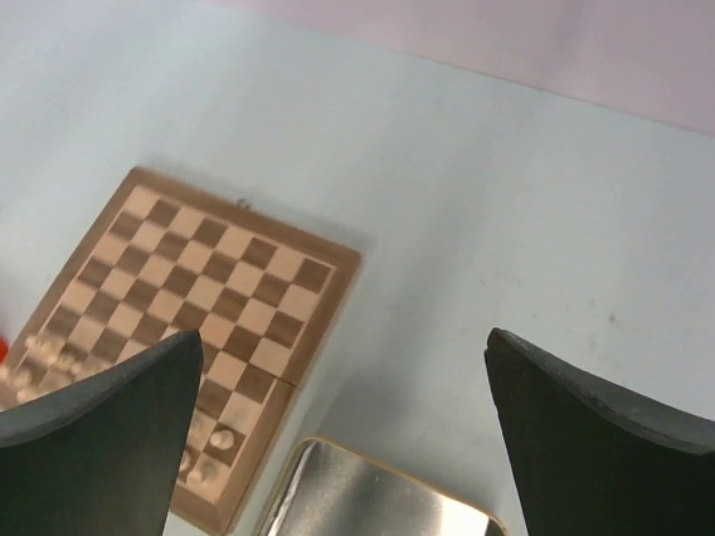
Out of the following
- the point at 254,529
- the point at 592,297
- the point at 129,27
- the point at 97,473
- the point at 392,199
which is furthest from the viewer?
the point at 129,27

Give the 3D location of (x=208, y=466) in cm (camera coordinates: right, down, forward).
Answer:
(-13.3, 17.6, 42.7)

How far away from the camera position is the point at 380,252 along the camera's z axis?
0.516 m

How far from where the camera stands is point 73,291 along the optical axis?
0.505m

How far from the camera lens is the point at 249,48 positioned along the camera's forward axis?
0.635m

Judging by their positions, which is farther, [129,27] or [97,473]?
[129,27]

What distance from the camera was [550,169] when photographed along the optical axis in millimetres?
532

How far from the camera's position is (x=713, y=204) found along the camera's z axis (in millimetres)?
502

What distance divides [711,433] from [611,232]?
47.7cm

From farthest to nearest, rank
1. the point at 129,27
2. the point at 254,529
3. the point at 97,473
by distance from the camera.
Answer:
1. the point at 129,27
2. the point at 254,529
3. the point at 97,473

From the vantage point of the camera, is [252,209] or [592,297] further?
[252,209]

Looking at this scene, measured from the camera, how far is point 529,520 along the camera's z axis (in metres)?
0.116

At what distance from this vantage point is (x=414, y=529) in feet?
1.353

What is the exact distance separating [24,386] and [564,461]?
53.0 cm

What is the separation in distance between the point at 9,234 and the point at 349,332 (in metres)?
0.425

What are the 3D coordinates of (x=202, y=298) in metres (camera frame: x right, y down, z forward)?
(-0.156, 0.031, 0.488)

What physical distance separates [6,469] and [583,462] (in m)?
0.092

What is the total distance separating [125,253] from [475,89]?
0.432 metres

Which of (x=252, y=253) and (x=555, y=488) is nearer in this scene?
(x=555, y=488)

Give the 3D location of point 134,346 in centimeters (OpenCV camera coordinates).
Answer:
(-22.0, 7.7, 47.6)

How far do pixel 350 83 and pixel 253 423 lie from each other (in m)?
0.406

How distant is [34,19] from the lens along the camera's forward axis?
69.6 centimetres

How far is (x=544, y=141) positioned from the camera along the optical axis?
54.5 cm
